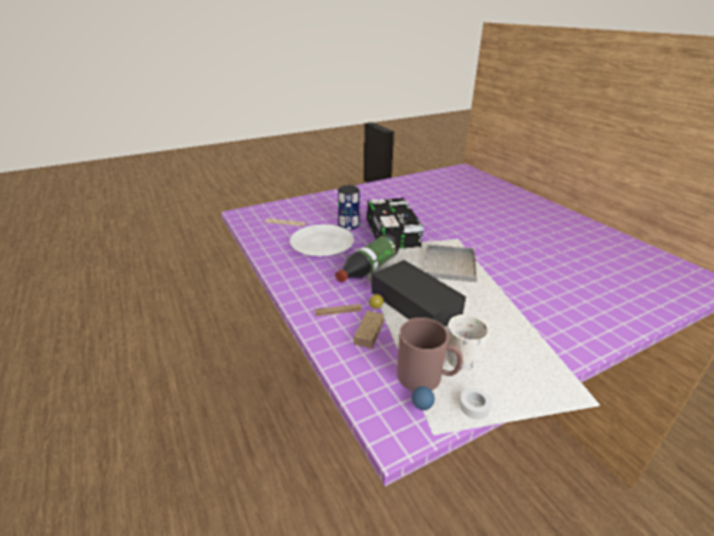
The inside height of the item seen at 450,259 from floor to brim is 13 mm.
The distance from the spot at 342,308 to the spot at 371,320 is 85 mm.
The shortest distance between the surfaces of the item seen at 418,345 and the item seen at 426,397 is 9 mm.
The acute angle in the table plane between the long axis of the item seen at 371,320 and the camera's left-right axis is 71 deg.
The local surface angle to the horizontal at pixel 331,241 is 1 deg.
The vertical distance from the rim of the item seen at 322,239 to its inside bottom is 15 mm.
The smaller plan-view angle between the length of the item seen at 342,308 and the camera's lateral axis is 12 deg.
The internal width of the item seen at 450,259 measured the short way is 121 mm.
